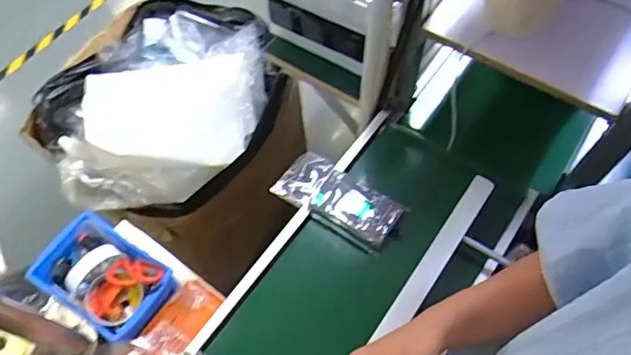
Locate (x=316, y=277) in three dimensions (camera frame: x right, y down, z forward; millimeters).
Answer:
(2, 152, 753)

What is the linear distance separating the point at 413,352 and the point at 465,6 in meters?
0.82

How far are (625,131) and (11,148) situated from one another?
79.73 inches

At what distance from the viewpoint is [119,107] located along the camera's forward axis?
117.5 cm

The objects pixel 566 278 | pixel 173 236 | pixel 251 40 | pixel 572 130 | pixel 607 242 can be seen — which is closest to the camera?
pixel 607 242

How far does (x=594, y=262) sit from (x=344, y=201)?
1.376ft

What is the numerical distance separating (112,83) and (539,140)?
0.92 m

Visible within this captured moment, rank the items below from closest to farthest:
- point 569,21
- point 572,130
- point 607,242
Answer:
point 607,242, point 569,21, point 572,130

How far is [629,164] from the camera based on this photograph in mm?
684

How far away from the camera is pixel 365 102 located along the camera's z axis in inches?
39.73

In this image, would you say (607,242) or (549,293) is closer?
(607,242)

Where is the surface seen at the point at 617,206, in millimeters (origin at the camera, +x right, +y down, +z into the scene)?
(243, 23, 397)

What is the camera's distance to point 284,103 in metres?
1.18

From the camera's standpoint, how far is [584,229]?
0.42 metres

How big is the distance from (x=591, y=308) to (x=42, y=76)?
205.0cm

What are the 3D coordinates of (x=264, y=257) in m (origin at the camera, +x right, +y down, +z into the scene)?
(-0.079, 0.124, 0.764)

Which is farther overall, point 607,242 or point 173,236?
point 173,236

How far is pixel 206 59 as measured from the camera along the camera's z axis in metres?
1.16

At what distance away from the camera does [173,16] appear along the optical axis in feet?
4.30

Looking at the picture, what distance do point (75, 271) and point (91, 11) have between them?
1.57 m

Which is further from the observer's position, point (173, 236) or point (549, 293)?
point (173, 236)

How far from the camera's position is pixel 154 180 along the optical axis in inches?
42.35

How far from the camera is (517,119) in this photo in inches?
34.55
